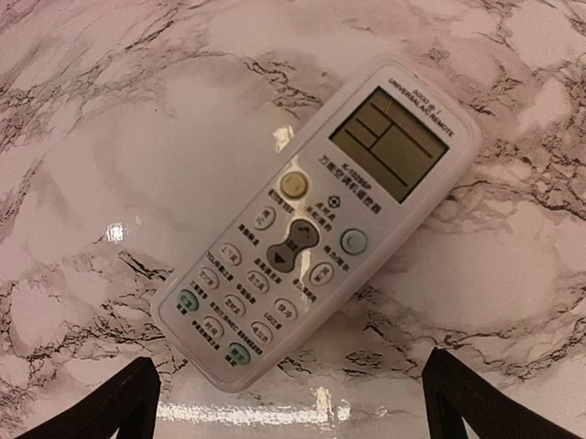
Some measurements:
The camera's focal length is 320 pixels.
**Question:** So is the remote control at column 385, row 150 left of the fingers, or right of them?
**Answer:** right

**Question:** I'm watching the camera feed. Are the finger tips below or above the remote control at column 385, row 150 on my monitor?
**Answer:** below

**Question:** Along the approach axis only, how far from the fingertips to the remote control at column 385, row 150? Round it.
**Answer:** 3 centimeters

